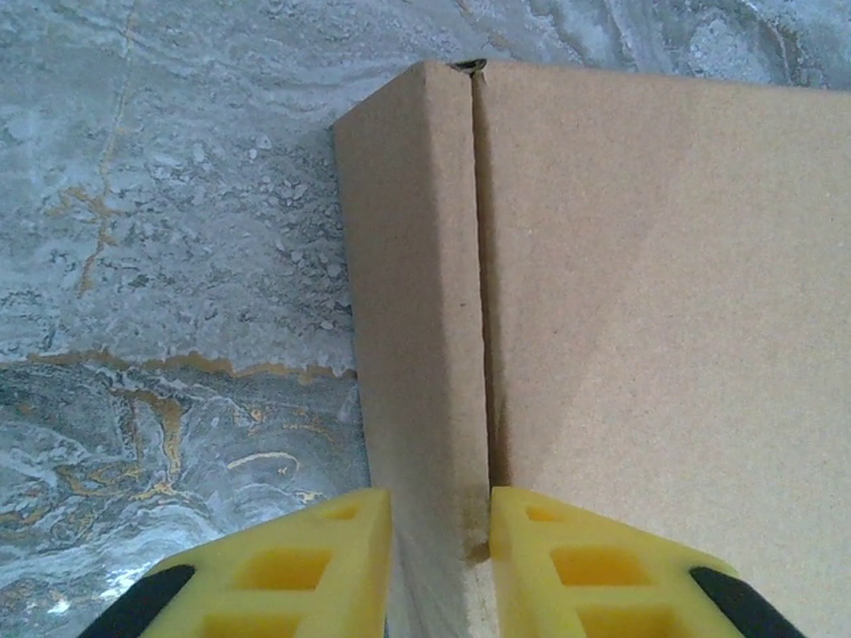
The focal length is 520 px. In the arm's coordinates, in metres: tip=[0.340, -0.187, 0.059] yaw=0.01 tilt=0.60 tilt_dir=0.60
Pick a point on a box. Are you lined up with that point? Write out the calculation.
Box: at (601, 258)
Going straight down, the gripper lands at: (428, 506)
Offset right in the picture ≈ 0.032 m
Offset up in the picture ≈ 0.046 m
Picture right, in the arm's axes = (cos(yaw), sin(yaw)) = (cos(0.01), sin(0.01)) = (1.000, 0.010)
Picture up, in the arm's axes = (-sin(yaw), cos(yaw)) = (-0.010, 1.000)
Move = offset right × picture right + offset up × picture up = 0.032 × (1.000, 0.010) + 0.046 × (-0.010, 1.000) = (0.032, 0.046) m
New position = tip + move = (0.340, -0.187) + (0.032, 0.046) = (0.372, -0.141) m
Distance to move = √(0.032² + 0.046²) = 0.056 m
Lined up (within 0.02 m)? 0.056 ≥ 0.02, so no
